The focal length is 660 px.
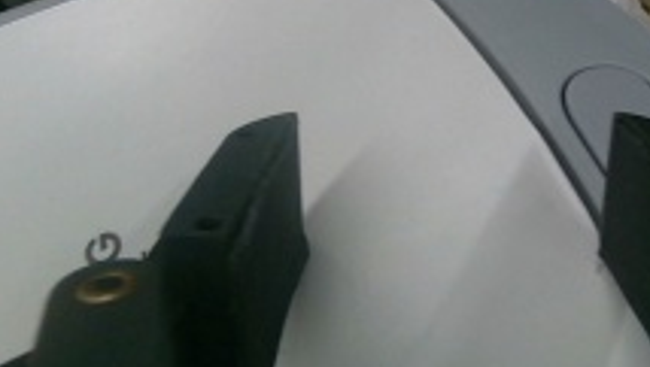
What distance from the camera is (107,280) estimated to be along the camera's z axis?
0.230 ft

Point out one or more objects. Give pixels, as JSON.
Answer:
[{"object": "bin lid", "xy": [180, 83]}]

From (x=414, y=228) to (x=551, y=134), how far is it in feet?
0.096

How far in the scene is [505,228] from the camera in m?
0.094

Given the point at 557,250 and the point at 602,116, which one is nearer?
the point at 557,250

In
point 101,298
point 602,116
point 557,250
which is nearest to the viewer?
point 101,298

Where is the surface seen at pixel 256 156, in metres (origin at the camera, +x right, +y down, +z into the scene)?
(-0.009, -0.004, 0.086)

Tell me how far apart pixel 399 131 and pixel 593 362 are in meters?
0.044

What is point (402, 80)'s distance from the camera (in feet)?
0.374

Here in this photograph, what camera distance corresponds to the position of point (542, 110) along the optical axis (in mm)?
111

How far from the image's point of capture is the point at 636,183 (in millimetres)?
82

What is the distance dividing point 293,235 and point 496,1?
7.8 centimetres

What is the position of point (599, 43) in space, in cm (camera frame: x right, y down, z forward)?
(5.7, -2.9, 12.9)

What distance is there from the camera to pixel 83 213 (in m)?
0.106

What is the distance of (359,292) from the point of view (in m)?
0.093

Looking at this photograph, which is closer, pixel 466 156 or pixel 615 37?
pixel 466 156

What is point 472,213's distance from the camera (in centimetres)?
9.6
